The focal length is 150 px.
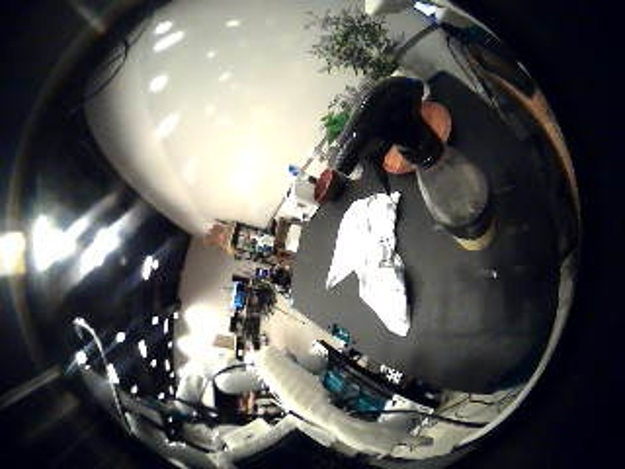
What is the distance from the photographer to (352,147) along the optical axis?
8.3 centimetres

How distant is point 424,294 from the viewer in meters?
0.242

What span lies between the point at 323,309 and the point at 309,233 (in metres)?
0.510

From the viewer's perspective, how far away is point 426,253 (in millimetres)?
268

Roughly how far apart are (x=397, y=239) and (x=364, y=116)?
1.160 ft

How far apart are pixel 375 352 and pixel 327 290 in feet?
1.035

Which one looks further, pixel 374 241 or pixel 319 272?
pixel 319 272

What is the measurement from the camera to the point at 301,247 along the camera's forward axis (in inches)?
39.90

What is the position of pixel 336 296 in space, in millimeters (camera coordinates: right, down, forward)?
(91, 229, 506)

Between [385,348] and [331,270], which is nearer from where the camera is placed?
[385,348]

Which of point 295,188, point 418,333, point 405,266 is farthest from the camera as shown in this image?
point 295,188

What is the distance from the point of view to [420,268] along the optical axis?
0.889 ft

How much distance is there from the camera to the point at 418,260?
0.280 metres

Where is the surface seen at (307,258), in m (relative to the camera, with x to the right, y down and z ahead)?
(-0.024, 0.153, 0.860)

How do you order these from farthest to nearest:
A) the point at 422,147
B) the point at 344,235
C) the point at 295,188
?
the point at 295,188
the point at 344,235
the point at 422,147

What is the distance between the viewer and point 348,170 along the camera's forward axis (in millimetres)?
97

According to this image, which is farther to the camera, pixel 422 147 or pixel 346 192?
pixel 346 192

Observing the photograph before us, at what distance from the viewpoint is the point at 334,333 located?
17.87 inches

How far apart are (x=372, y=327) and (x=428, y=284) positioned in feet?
0.607

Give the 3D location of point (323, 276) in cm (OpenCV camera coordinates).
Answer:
(5.1, 19.3, 63.8)

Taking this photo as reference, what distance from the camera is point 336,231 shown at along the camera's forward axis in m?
0.652

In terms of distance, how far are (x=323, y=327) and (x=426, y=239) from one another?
0.470 meters
